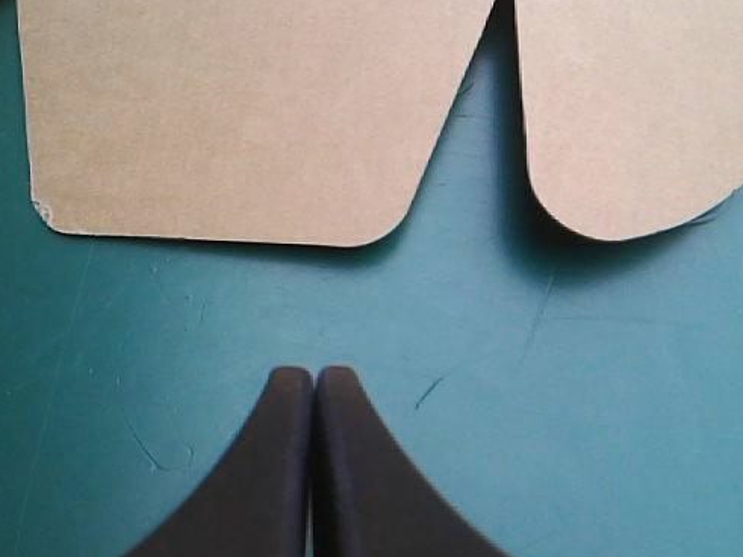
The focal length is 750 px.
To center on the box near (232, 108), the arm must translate left.
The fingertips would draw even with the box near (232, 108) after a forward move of 15 centimeters.
